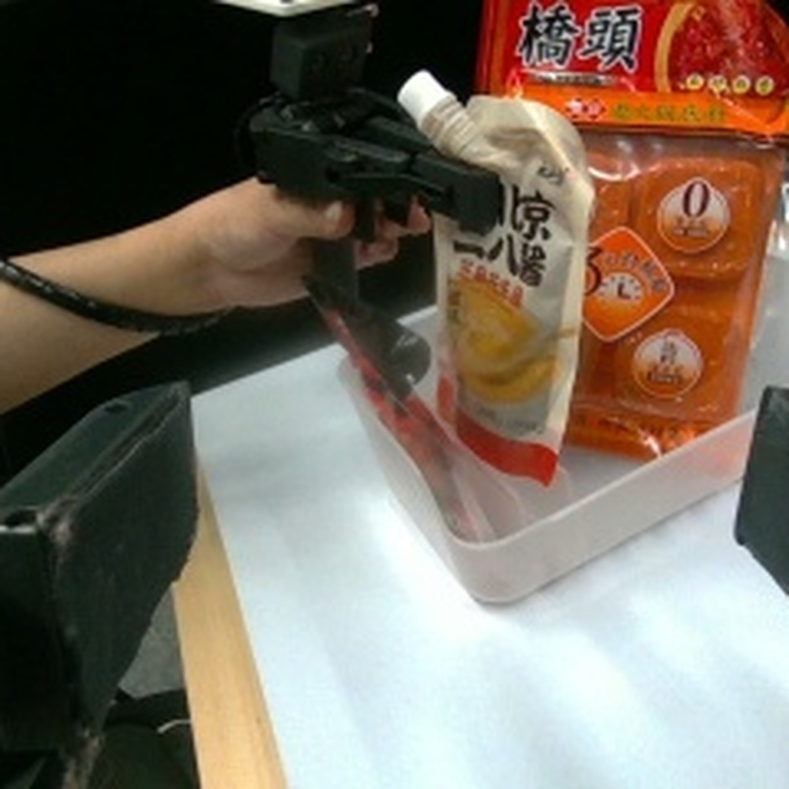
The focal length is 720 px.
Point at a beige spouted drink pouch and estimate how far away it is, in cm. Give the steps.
Pixel: (511, 271)
Edge pixels: (490, 101), (538, 479)
Apparent span = sqrt((538 - 490)^2 + (479 - 101)^2) = 381 px
Actual span ≈ 17.1 cm
Depth = focal length * actual span / apparent span = 720 * 17.1 / 381 = 32.3 cm
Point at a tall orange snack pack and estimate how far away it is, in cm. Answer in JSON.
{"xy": [672, 77], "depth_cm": 38.2}
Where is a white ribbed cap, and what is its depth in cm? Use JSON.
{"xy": [425, 93], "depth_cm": 29.1}
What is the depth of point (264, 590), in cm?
39.7
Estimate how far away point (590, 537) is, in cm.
34.1
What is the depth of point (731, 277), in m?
0.380
